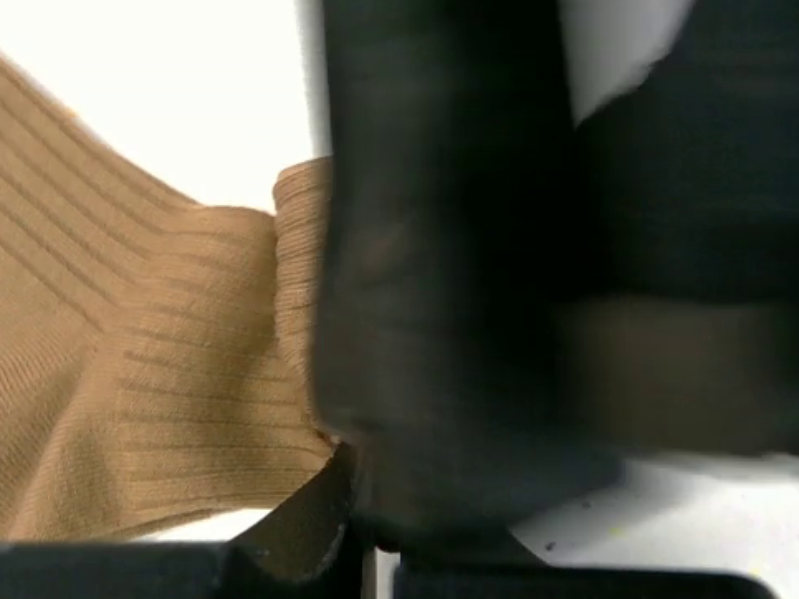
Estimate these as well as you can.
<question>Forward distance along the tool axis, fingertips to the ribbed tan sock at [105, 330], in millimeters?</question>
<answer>24 mm.</answer>
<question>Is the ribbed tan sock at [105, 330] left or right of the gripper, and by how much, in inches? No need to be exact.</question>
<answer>Estimate: 3 in left.</answer>
